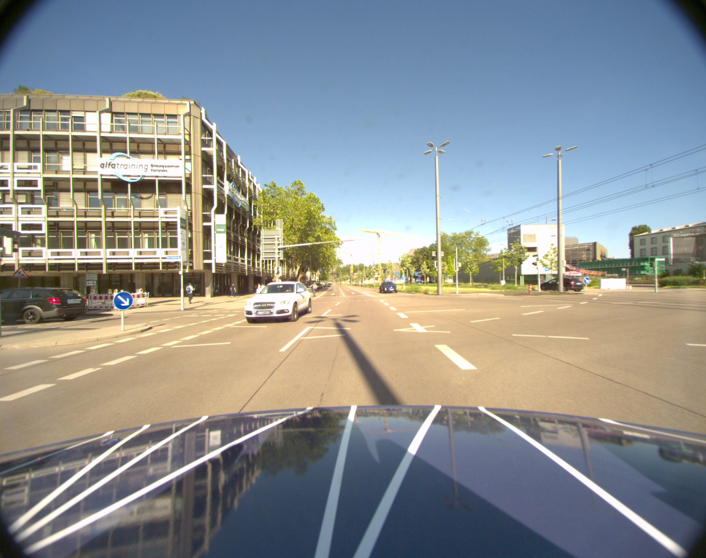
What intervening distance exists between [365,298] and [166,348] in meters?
17.1

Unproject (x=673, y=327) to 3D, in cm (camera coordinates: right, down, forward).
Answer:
(907, 130, 706)

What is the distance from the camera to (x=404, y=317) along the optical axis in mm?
10456

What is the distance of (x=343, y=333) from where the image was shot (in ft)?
25.7

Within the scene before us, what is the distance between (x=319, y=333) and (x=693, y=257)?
62665mm

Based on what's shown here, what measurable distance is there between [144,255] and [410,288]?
29847 mm

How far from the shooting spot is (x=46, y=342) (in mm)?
7266

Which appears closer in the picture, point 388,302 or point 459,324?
point 459,324

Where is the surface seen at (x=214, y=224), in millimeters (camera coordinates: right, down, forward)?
(-14919, -6047, 26382)

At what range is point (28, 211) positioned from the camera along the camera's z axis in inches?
1027

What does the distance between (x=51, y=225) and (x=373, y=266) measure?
56.9 metres

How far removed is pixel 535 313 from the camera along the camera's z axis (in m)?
10.5

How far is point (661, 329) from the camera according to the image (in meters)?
6.87

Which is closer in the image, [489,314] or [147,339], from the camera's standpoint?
[147,339]

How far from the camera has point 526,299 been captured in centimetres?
1601

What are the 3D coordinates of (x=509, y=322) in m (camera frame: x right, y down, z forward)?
(5.39, 1.42, 8.62)

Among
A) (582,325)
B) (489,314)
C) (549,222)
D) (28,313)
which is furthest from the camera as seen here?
(549,222)

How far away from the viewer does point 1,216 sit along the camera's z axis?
2320 centimetres

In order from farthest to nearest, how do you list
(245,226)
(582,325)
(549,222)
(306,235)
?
(549,222)
(245,226)
(306,235)
(582,325)

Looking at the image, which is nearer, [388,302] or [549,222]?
[388,302]

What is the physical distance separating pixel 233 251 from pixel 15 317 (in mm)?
20926

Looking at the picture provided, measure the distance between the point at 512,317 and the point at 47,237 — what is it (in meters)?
38.2

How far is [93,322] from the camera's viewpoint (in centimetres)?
1240
